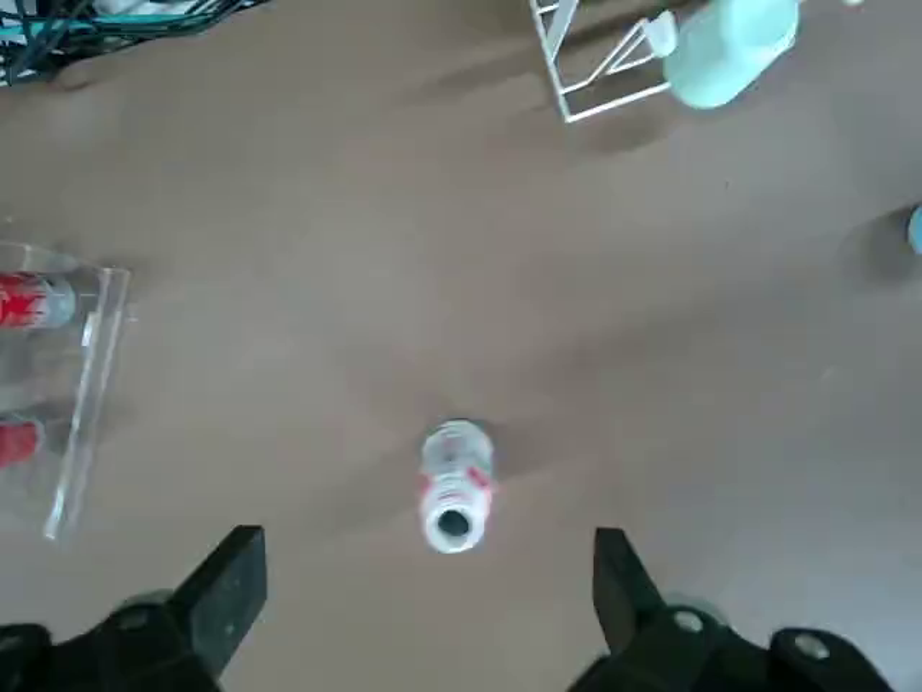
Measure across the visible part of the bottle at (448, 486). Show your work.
Actual span ≈ 5.7 cm
Edge pixels: (424, 486), (493, 486)
Span in pixels = 493 - 424 = 69 px
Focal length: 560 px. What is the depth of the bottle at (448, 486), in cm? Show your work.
Depth = focal length · actual span / span in pixels = 560 · 5.7 / 69 = 46.3 cm
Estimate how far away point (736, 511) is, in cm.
59.8
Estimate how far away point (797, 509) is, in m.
0.598
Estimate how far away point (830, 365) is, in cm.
57.9
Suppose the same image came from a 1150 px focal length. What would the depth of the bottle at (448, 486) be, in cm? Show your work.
Depth = focal length · actual span / span in pixels = 1150 · 5.7 / 69 = 95.0 cm
